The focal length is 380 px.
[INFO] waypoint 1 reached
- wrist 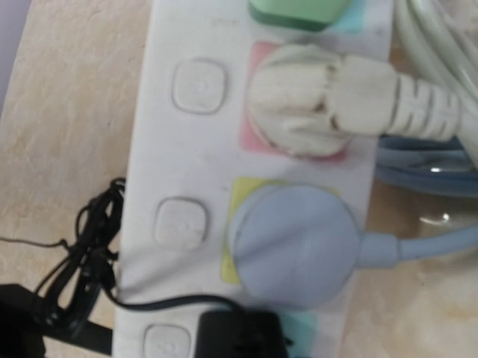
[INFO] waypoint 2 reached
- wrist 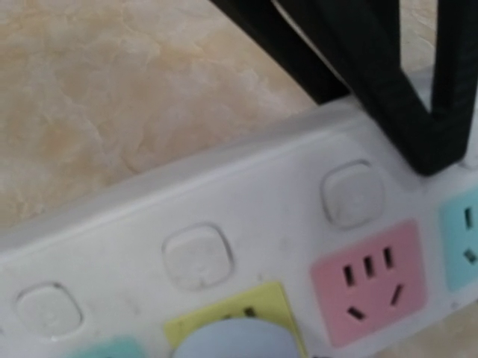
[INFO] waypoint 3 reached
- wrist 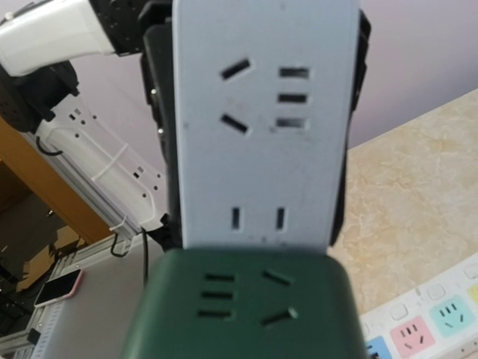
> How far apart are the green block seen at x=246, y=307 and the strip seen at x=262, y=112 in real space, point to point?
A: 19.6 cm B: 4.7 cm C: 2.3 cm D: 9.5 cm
B
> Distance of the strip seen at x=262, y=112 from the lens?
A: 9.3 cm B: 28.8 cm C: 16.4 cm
A
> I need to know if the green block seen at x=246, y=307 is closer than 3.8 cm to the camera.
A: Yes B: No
B
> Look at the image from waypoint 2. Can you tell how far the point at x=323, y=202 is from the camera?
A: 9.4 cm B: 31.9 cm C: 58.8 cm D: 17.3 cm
A
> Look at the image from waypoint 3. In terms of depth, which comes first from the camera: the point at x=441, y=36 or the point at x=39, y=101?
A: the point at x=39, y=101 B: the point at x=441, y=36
A
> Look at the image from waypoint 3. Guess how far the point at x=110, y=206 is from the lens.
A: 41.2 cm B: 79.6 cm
B
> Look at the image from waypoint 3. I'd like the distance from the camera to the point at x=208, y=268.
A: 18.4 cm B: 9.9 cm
B
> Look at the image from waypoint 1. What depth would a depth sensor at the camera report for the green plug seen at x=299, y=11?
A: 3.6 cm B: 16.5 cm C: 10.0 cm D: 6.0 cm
C
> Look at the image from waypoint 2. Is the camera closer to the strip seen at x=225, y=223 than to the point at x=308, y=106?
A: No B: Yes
B
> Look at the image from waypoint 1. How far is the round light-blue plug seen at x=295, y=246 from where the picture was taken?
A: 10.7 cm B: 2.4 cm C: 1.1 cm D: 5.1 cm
A
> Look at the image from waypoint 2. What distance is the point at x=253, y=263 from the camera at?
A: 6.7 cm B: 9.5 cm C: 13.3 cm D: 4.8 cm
B
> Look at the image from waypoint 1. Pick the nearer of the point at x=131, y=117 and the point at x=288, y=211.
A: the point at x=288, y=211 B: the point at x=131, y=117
A
